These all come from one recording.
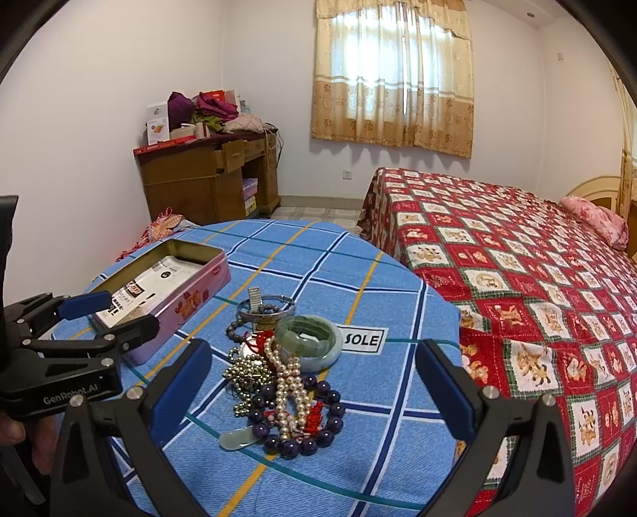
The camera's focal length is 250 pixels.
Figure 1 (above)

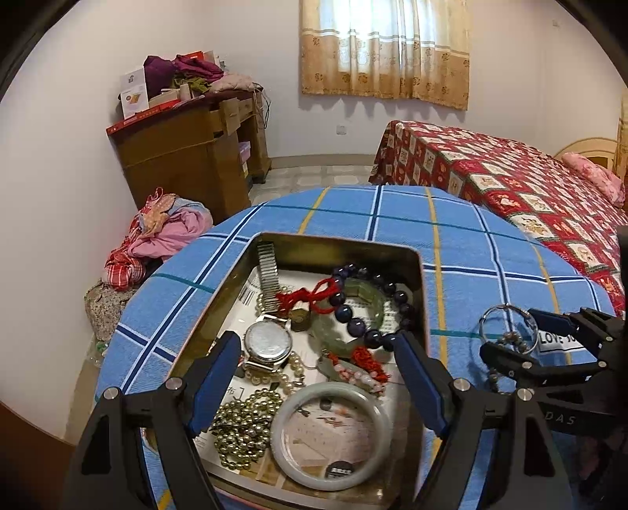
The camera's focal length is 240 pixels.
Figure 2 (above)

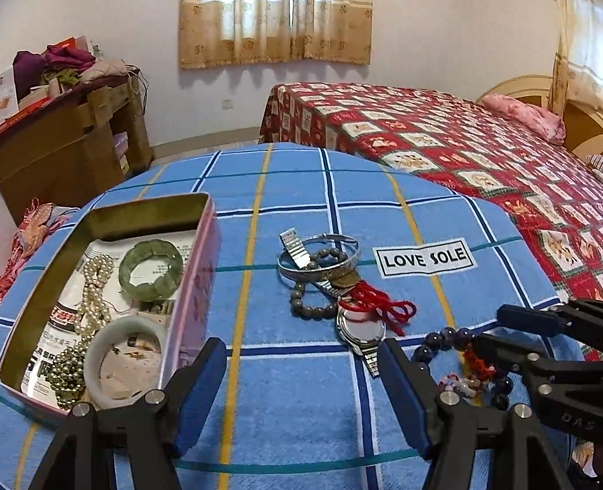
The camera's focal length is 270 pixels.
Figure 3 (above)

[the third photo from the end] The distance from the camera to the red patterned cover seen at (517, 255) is 16.1 inches.
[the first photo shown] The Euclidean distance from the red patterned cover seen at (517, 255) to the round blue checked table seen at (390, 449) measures 20.7 inches.
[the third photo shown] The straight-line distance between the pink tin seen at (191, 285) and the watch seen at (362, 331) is 4.5 inches.
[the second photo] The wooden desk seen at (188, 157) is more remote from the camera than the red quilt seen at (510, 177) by 16.9 inches.
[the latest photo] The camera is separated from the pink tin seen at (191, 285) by 6.3 inches.
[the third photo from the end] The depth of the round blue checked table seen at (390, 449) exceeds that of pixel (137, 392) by 3.1 inches.
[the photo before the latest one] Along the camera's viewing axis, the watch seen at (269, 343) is 6.3 inches out.
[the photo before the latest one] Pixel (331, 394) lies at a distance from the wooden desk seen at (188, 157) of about 44.1 inches.
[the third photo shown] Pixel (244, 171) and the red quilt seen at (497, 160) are 22.3 inches apart.
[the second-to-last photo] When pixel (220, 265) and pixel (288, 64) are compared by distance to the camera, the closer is pixel (220, 265).
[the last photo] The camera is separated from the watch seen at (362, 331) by 6.7 inches.
